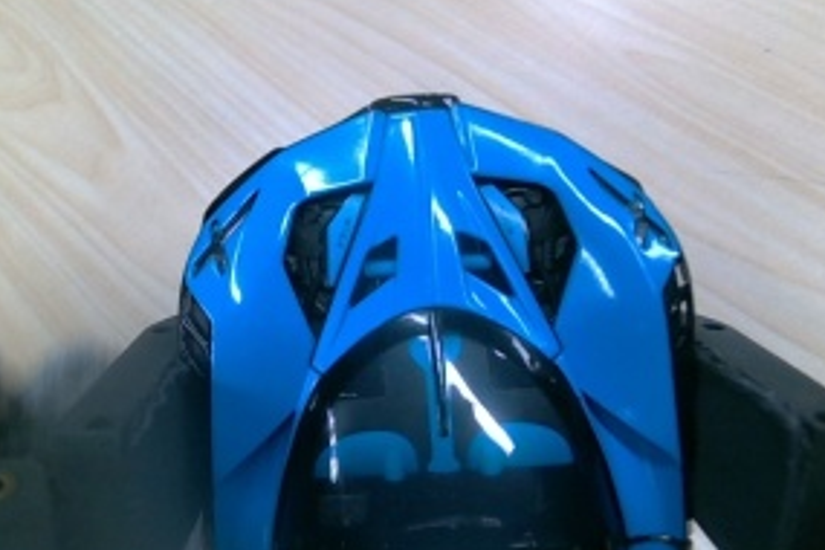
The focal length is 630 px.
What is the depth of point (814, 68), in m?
0.229
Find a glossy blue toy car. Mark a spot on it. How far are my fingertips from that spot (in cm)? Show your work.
Where the fingertips would meet: pixel (422, 345), depth ≈ 11.2 cm
Glossy blue toy car: pixel (438, 305), depth ≈ 7.0 cm
Ahead = object depth - fingertip depth = 7.0 - 11.2 = -4.2 cm
Right of the fingertips ≈ -0.1 cm
Down from the fingertips ≈ -0.7 cm
Total distance = √(ahead² + right² + down²) = √((-4.2)² + (-0.1)² + (-0.7)²) = 4.3 cm
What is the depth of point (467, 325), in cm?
6.9
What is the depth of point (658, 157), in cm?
22.3
